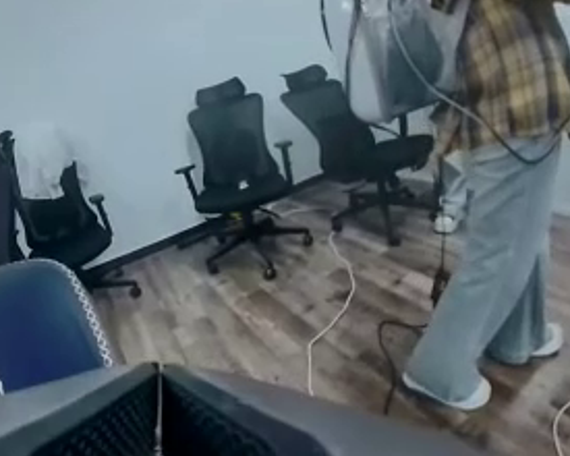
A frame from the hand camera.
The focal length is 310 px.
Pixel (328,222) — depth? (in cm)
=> 225.9
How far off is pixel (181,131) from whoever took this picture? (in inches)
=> 83.5
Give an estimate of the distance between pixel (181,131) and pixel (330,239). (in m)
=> 1.273
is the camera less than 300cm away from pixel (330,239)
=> Yep.
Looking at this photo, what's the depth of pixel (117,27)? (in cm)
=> 166.1
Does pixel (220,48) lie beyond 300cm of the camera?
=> Nope.
